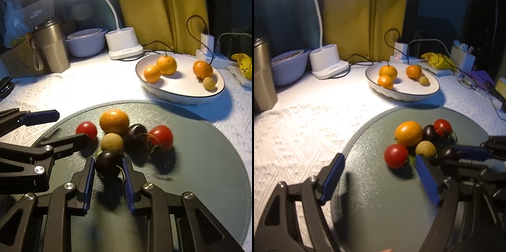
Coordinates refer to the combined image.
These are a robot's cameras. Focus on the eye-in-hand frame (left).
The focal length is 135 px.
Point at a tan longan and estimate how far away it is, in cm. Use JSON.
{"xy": [112, 143], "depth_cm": 13.7}
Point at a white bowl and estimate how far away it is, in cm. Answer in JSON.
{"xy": [85, 41], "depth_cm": 33.3}
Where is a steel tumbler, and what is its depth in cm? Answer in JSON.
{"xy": [51, 47], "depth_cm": 29.1}
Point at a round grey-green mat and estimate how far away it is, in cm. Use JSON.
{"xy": [208, 168], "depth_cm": 11.2}
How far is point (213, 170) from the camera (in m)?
0.108
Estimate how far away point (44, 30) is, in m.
0.249
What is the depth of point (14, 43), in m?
0.301
